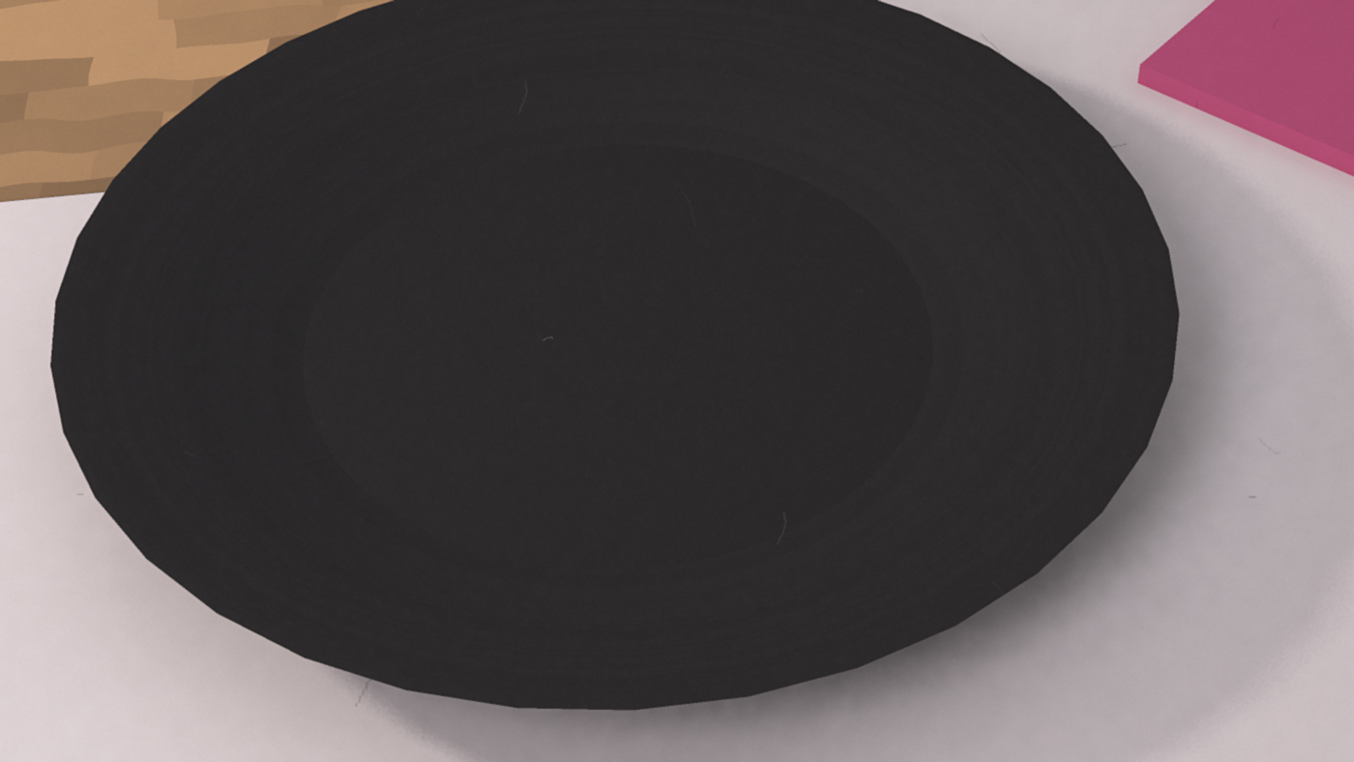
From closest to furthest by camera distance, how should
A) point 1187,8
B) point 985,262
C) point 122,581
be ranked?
point 122,581 < point 985,262 < point 1187,8

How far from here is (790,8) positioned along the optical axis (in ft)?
2.214

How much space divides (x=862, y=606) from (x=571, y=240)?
0.510 ft

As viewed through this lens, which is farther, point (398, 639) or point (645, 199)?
point (645, 199)

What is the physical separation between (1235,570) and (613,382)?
154 mm

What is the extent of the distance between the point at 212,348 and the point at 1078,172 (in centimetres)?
22.2

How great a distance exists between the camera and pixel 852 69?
0.662 metres

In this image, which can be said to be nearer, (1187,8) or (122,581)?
(122,581)

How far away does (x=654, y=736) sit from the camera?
51.7 centimetres

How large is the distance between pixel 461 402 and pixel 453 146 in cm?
9.8

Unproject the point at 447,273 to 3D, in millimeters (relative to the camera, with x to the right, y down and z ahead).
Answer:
(-59, -28, 622)

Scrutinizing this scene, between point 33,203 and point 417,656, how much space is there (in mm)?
216

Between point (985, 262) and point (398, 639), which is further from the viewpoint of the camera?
point (985, 262)

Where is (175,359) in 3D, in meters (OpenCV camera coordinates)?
(-0.121, -0.005, 0.586)

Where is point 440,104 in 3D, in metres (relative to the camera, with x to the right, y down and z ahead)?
(-0.064, -0.075, 0.663)

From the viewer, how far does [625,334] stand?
604 millimetres

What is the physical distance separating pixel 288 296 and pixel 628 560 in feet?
0.411

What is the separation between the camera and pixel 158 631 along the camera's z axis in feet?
1.777

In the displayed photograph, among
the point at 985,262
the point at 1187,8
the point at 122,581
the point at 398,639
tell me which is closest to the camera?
the point at 398,639

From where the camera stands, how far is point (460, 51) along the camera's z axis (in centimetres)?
67.1

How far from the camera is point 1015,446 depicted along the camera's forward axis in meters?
0.560

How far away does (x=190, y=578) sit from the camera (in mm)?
520

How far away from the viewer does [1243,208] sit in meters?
0.642
